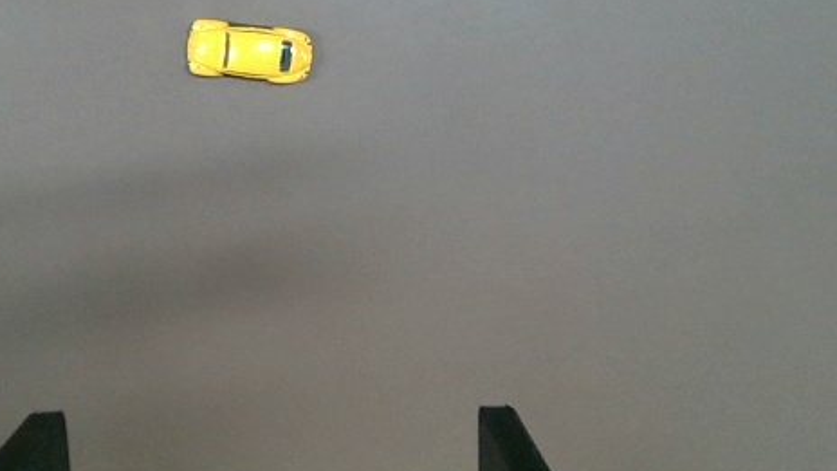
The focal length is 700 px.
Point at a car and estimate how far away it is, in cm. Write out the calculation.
Pixel: (275, 55)
Edges: (189, 45), (311, 57)
Apparent span = √((311 − 189)² + (57 − 45)²) = 123 px
Physical span ≈ 10.2 cm
Depth = focal length × physical span / apparent span = 700 × 10.2 / 123 = 58.0 cm
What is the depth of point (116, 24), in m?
0.609
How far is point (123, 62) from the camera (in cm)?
61.4
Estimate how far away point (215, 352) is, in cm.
65.6
